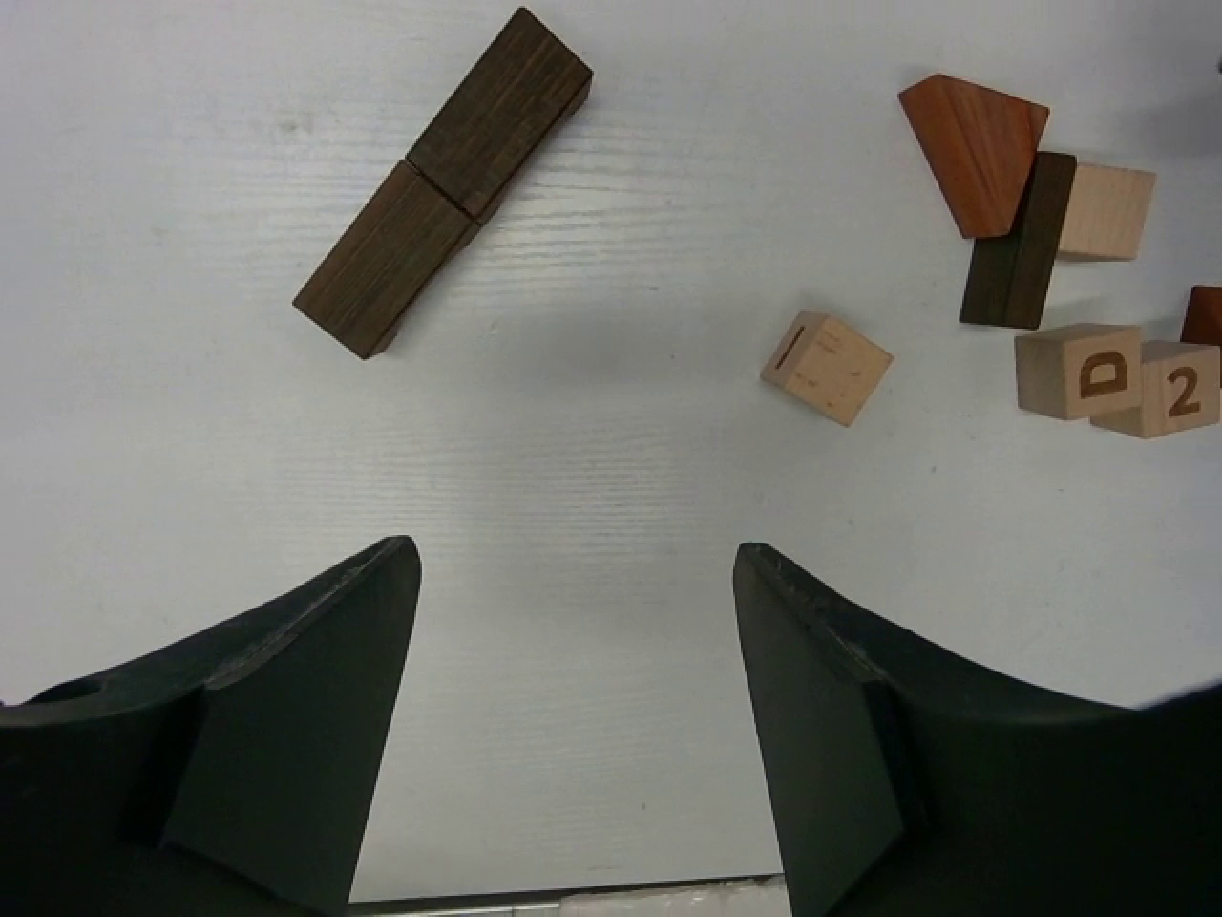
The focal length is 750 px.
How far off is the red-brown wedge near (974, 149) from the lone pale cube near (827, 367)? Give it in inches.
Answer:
3.4 in
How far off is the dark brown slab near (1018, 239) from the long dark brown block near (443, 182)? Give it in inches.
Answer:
7.7 in
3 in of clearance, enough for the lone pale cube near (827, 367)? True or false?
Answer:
true
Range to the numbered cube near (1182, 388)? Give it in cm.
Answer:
27.1 cm
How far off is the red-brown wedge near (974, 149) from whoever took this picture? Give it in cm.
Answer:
24.6 cm
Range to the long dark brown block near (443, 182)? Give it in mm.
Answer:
235 mm
